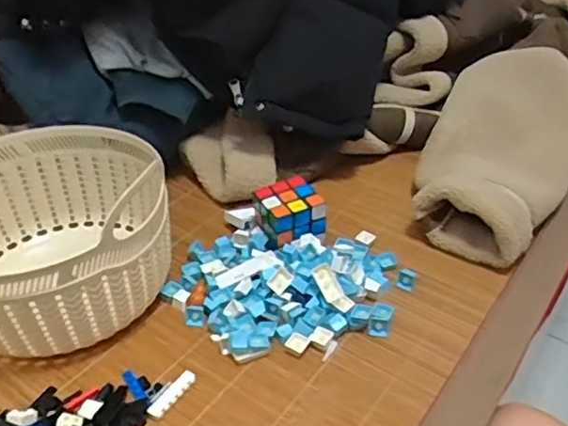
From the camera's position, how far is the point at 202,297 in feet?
1.985

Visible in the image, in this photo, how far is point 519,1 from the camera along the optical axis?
3.442 ft

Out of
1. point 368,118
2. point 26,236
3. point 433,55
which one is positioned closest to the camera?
point 26,236

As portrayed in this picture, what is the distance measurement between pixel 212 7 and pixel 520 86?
420mm

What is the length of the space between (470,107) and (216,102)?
13.06 inches

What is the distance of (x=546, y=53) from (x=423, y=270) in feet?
1.318

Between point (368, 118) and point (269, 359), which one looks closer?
point (269, 359)

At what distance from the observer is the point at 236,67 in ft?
2.388

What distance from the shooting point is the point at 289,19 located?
0.749 meters

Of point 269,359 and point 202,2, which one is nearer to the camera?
point 269,359

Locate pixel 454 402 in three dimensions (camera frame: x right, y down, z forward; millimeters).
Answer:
(149, 166, 518)

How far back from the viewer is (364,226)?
2.344 feet

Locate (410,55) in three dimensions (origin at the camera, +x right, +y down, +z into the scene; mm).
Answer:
(184, -227, 858)

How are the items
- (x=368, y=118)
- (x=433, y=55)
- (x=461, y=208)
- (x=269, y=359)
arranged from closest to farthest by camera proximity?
(x=269, y=359) → (x=461, y=208) → (x=368, y=118) → (x=433, y=55)

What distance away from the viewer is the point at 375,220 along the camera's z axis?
0.715 metres

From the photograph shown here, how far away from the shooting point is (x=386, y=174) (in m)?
0.799

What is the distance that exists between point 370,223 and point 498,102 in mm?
254

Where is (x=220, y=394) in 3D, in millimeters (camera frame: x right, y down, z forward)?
(-54, 157, 531)

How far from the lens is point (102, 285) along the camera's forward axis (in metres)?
0.523

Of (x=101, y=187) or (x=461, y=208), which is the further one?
(x=101, y=187)

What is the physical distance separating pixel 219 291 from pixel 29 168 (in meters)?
0.250

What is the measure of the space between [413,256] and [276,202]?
0.538 feet

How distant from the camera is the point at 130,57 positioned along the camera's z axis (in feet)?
2.382
